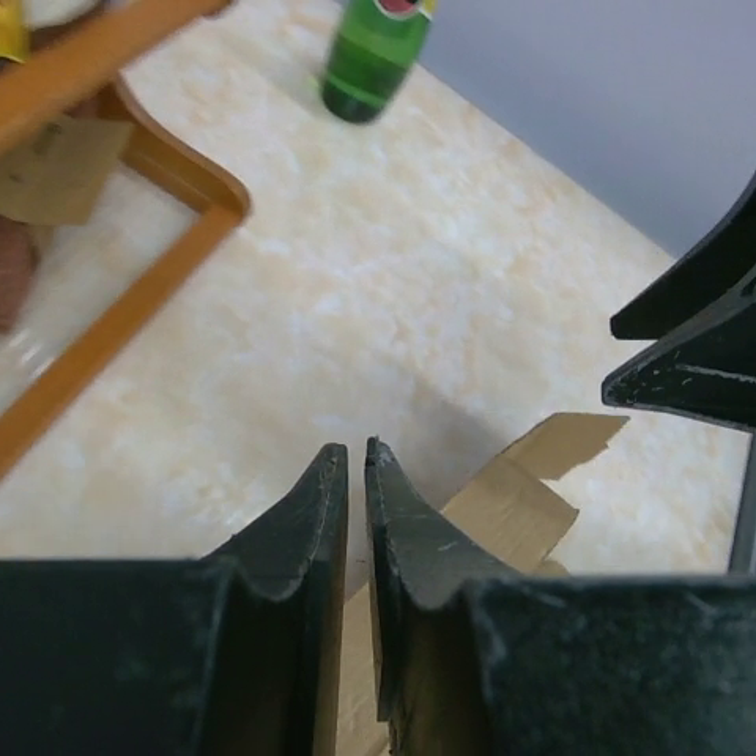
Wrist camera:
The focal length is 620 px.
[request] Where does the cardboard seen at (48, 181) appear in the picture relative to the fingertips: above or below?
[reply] In the picture, the cardboard seen at (48, 181) is above the fingertips.
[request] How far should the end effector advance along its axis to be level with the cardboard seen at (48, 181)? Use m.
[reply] 0.195 metres.
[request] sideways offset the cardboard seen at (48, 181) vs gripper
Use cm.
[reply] Something like 15.8 centimetres to the left.
